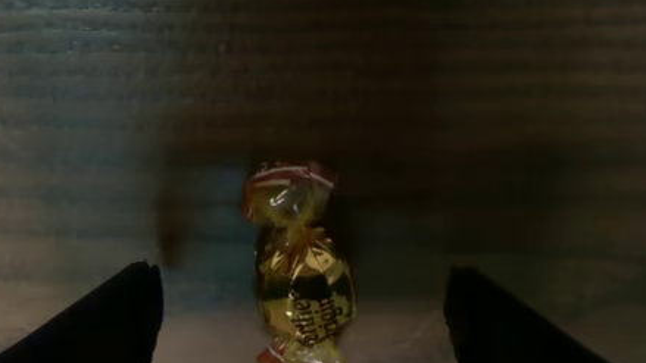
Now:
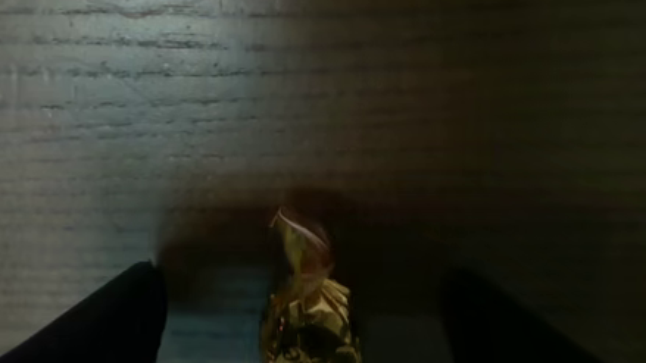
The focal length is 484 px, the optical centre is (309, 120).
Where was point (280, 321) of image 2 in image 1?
moved
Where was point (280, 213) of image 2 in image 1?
moved
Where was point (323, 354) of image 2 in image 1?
moved
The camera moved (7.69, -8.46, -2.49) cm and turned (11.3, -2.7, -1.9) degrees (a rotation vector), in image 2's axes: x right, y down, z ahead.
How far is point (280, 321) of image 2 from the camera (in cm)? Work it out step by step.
Match in image 1: it moved, so can't triangulate
Depth by eye ~ 8.6 cm
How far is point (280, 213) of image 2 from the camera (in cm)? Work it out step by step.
Match in image 1: it moved, so can't triangulate
Depth by eye ~ 8.8 cm
